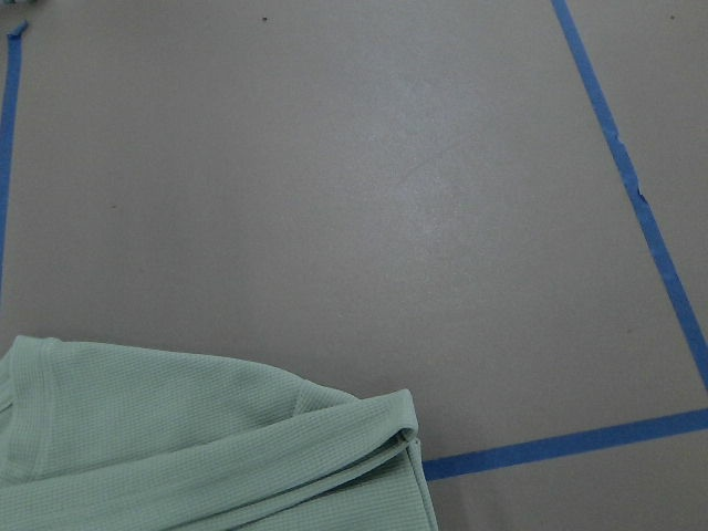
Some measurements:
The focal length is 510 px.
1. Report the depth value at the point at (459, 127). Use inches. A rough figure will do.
13 inches.
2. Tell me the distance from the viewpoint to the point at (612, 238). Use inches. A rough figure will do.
12 inches.
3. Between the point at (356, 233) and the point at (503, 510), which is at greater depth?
The point at (356, 233).
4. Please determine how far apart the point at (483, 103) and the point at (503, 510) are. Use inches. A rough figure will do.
10 inches.
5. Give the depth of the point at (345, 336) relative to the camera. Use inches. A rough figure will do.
11 inches.
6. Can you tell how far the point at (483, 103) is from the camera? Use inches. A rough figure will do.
14 inches.
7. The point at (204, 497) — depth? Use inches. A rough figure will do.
10 inches.
